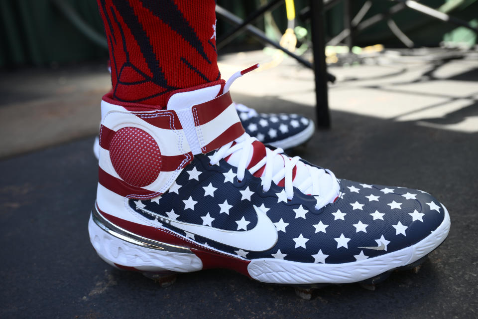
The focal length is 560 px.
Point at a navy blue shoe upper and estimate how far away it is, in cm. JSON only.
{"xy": [298, 217], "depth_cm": 47.2}
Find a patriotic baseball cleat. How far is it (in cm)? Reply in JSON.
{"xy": [243, 203], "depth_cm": 47.7}
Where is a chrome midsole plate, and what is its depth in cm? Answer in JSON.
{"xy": [133, 236], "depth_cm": 49.9}
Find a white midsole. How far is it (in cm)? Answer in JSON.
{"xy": [265, 265], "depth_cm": 47.2}
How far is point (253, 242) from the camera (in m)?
0.47
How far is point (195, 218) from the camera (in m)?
0.48
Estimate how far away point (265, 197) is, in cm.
47.9
